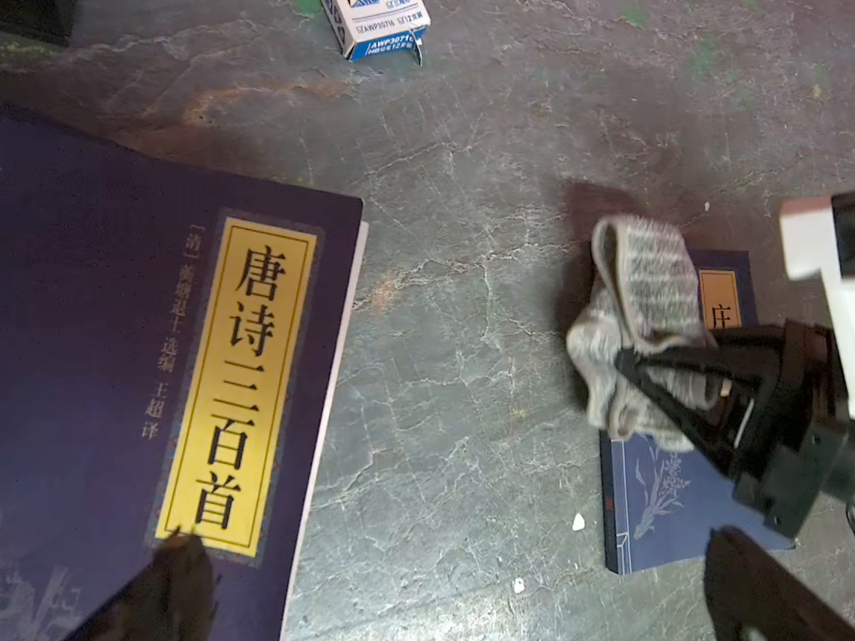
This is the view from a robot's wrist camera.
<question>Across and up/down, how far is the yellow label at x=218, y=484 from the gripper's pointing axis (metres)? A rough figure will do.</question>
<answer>The in-plane displacement from the gripper axis to the yellow label at x=218, y=484 amounts to 0.07 metres to the left and 0.03 metres down.</answer>
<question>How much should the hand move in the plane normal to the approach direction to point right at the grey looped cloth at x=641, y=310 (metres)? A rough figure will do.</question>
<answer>The gripper should go 0.10 metres to the right and 0.06 metres down.</answer>
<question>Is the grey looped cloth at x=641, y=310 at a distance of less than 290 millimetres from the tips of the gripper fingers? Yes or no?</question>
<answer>yes</answer>
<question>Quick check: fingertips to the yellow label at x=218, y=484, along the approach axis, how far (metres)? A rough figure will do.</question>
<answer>I'd say 0.05 metres.</answer>
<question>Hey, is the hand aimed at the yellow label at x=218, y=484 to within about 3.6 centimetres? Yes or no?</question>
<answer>no</answer>
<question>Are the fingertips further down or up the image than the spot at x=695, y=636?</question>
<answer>The fingertips are further up in the image.</answer>
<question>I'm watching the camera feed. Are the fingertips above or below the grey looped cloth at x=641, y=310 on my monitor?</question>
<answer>The fingertips appear below the grey looped cloth at x=641, y=310 in the image.</answer>
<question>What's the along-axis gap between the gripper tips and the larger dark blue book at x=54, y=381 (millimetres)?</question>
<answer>Estimated 54 millimetres.</answer>
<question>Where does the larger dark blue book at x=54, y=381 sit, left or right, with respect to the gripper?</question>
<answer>Confirmed: left.</answer>
